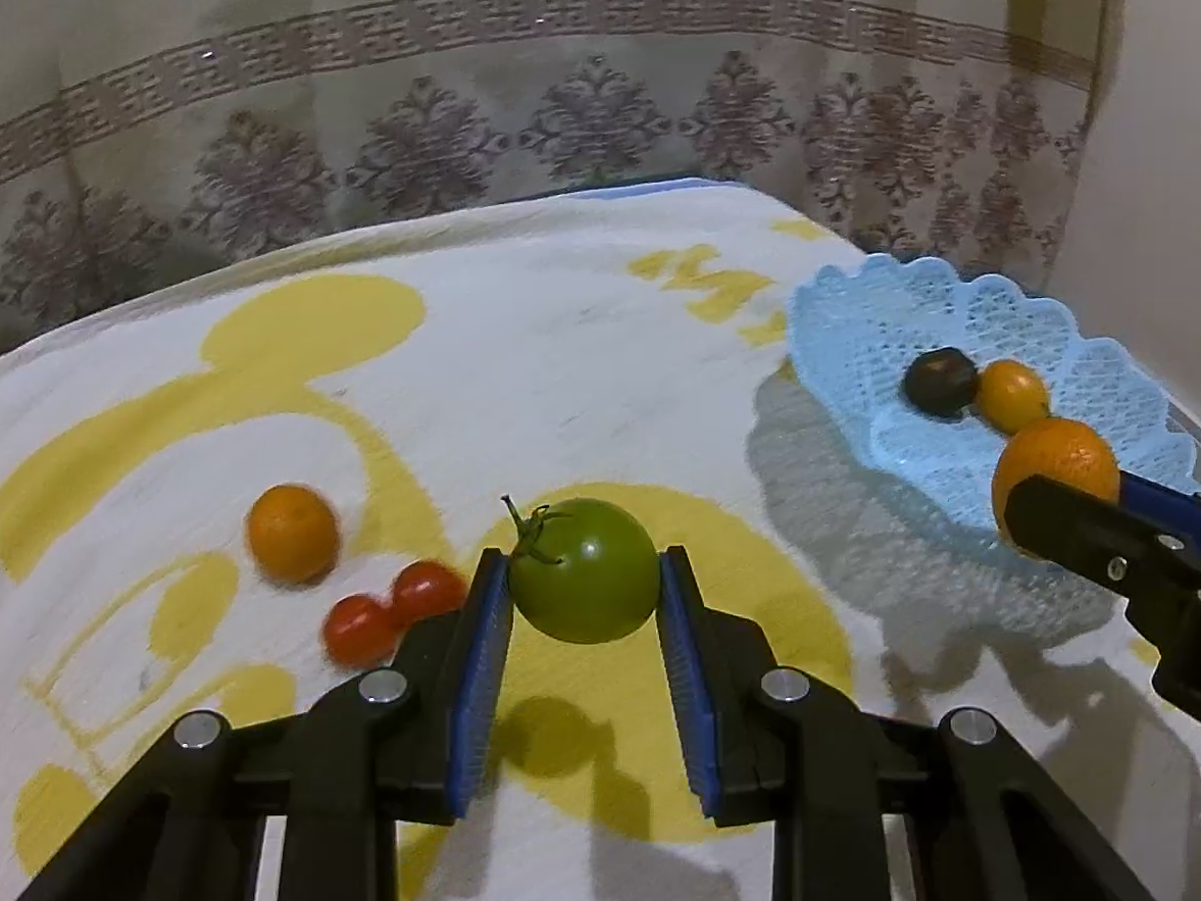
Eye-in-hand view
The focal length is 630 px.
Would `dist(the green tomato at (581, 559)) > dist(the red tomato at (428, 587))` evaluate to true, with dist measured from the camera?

No

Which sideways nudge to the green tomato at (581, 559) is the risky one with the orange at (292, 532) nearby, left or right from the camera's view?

Left

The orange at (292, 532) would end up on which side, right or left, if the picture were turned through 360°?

Left

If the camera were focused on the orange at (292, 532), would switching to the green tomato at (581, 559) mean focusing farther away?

No

